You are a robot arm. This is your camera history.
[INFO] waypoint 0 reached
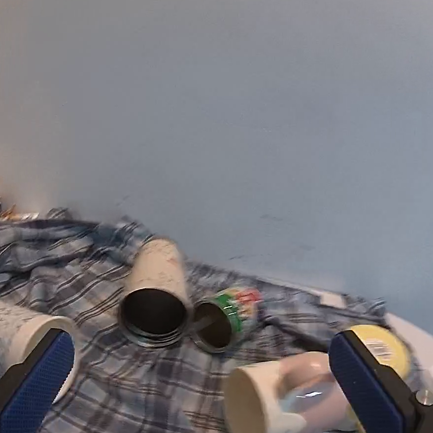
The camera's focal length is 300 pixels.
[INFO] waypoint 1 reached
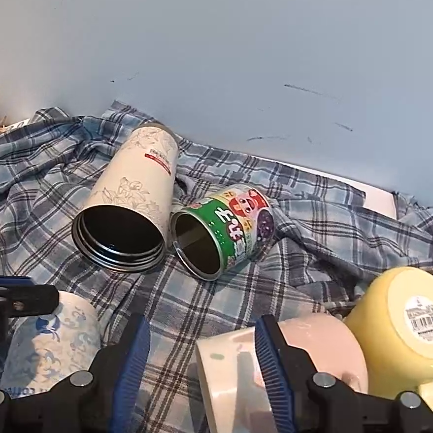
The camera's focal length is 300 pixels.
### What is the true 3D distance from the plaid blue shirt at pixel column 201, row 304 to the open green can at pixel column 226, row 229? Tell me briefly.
approx 0.072 m

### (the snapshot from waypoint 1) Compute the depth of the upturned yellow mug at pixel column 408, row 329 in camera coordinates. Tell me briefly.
Its depth is about 0.145 m.

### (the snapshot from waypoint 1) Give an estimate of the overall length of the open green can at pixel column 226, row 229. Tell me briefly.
It's about 0.097 m long.

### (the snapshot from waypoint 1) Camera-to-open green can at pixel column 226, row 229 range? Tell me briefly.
I'd say 0.235 m.

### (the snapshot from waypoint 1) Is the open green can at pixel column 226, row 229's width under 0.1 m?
Yes.

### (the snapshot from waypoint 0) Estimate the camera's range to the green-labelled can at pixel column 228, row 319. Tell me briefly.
It's about 0.325 m away.

